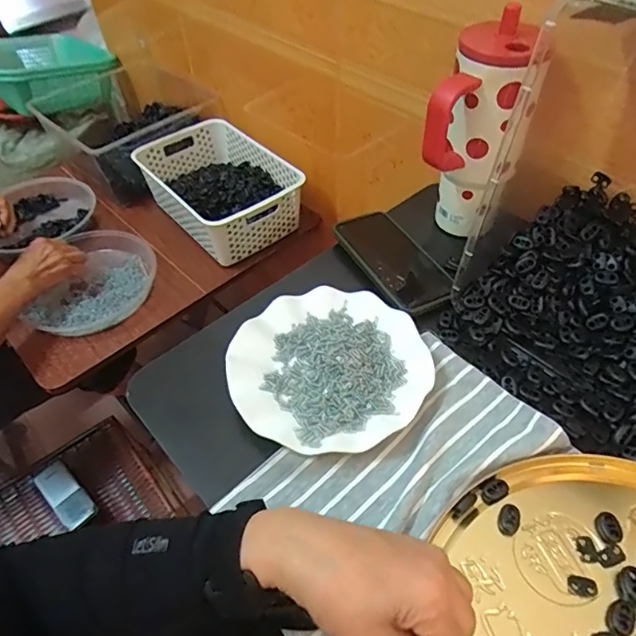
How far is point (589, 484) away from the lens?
0.399 m

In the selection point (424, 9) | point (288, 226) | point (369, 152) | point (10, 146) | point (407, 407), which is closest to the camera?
point (407, 407)

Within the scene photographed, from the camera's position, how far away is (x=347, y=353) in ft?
1.521

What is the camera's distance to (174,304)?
854 millimetres

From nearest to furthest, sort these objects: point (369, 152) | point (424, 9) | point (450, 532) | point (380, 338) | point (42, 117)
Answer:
point (450, 532) → point (380, 338) → point (424, 9) → point (369, 152) → point (42, 117)

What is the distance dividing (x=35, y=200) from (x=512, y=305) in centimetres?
98.5

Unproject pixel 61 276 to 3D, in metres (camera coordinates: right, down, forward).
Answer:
(-0.432, -0.069, 0.832)

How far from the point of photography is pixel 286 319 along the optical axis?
51.0 centimetres

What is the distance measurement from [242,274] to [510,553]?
660mm

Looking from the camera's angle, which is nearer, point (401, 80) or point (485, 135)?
point (485, 135)

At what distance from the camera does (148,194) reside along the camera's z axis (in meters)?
1.049

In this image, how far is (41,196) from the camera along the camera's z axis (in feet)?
3.428

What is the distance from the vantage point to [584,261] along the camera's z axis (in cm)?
49.2

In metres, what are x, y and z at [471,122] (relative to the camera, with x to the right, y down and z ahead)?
(0.155, -0.199, 0.503)

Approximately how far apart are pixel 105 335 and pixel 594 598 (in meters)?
0.724

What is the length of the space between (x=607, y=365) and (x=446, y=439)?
167 mm

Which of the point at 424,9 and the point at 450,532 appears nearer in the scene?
the point at 450,532

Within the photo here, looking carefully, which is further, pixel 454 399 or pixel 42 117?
pixel 42 117

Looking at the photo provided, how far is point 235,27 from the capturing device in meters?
1.110

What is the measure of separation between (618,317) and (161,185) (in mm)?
844

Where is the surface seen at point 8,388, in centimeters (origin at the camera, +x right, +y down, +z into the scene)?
(-56.5, 12.9, 90.3)

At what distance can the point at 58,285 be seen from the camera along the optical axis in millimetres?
844

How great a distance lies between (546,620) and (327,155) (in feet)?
2.561
